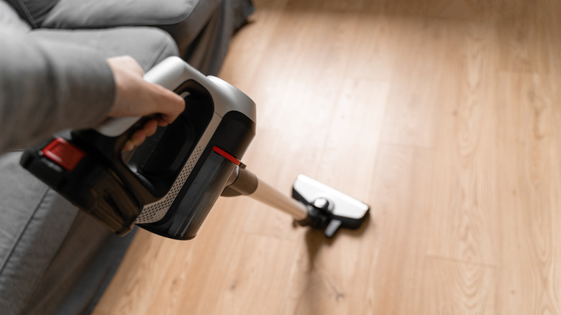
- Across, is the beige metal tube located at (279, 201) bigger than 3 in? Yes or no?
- No.
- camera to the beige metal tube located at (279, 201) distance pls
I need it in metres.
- Roughly 1.656 m.
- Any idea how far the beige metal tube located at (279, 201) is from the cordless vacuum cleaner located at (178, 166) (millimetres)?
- Roughly 416 mm.
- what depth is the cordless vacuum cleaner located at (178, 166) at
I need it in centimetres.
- Roughly 129.8 cm.
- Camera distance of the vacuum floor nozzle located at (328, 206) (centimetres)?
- Roughly 191.2 cm.
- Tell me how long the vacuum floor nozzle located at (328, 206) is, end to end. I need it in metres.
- Roughly 0.220 m.
